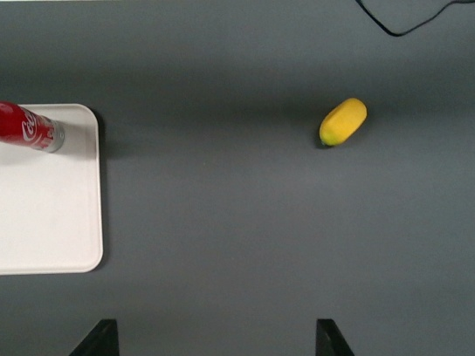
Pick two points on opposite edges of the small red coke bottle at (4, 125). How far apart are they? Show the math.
Real size ≈ 4.8 cm
Endpoints: (1, 141), (11, 103)
Apparent size = √((11 − 1)² + (141 − 103)²) = 39 px
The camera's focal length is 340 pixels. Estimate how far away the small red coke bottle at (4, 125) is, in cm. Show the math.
Depth = focal length × real size ÷ apparent size = 340 × 4.8 ÷ 39 = 41.8 cm
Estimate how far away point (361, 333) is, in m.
0.574
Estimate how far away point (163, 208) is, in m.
0.545
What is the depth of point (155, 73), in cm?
53.2
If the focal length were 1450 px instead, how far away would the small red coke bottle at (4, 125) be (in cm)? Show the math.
Depth = focal length × real size ÷ apparent size = 1450 × 4.8 ÷ 39 = 178.5 cm
